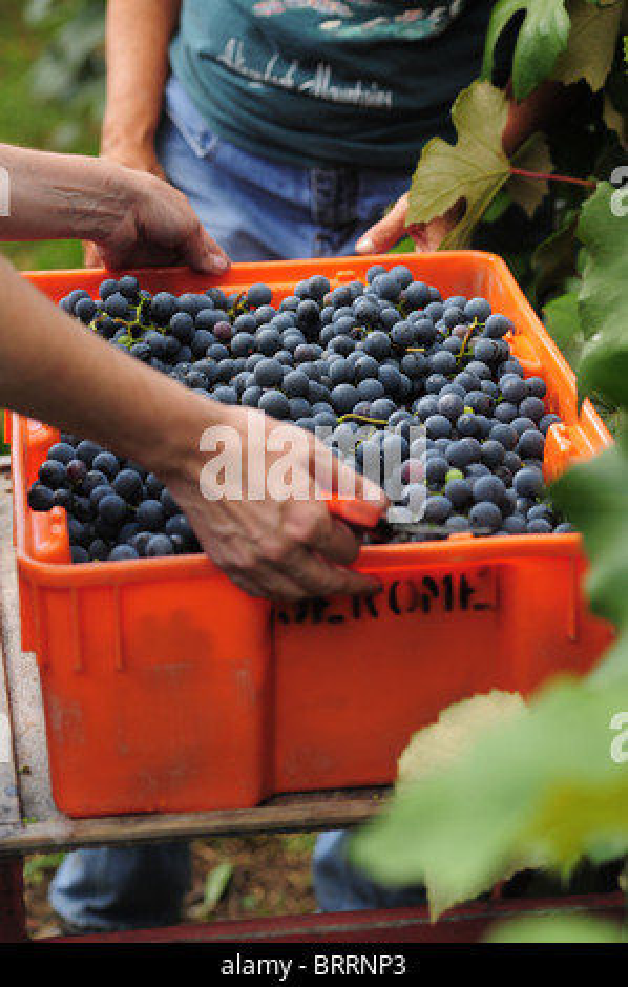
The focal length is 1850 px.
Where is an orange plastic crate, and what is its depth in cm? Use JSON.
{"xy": [305, 664], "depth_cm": 131.4}
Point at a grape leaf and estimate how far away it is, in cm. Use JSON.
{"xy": [463, 164], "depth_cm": 176.0}
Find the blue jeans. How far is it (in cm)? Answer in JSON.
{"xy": [246, 236], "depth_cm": 197.1}
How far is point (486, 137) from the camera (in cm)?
175.9
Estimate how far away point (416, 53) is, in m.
1.821
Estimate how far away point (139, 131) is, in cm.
200.0
